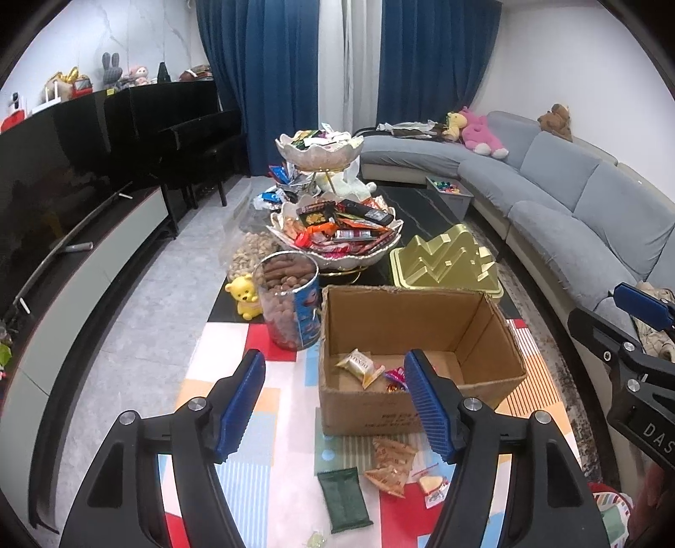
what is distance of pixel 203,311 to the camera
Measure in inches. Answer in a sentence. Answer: The depth is 41.0 inches.
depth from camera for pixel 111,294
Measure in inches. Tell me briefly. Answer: Looks like 36.0 inches.
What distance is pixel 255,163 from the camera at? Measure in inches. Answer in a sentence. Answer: It's 89.9 inches away.
